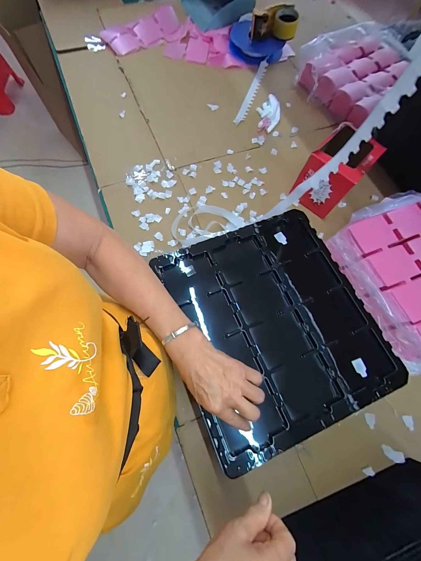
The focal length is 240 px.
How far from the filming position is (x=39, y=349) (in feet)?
0.553

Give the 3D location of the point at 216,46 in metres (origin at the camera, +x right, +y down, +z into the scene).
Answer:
(0.024, -0.887, 0.907)

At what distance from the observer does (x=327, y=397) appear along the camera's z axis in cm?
38.8

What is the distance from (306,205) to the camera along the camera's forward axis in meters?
0.667

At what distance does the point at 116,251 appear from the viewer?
0.324 metres

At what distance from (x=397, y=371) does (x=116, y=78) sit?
1.219m

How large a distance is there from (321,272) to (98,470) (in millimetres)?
443

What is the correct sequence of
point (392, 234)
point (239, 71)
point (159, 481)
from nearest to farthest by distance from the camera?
point (392, 234) < point (239, 71) < point (159, 481)

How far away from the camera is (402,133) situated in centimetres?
80.8

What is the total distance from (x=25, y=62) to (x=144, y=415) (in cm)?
168.4

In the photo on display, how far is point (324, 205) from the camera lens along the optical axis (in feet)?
2.094

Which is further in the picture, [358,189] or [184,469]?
[184,469]

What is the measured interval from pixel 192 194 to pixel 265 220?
0.845 feet

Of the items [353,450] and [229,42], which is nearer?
[353,450]

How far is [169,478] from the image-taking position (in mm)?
1052

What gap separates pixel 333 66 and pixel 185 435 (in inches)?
47.31

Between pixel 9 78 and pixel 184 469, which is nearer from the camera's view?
pixel 184 469

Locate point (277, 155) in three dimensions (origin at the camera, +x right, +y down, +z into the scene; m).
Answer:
(0.208, -0.386, 0.737)

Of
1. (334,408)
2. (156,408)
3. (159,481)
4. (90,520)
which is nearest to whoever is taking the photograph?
(90,520)

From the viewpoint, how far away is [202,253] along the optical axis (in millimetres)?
467

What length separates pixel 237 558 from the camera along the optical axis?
0.778 ft

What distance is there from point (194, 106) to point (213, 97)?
0.083 meters

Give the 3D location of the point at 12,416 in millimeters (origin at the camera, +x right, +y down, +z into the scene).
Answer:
(-118, 81, 142)
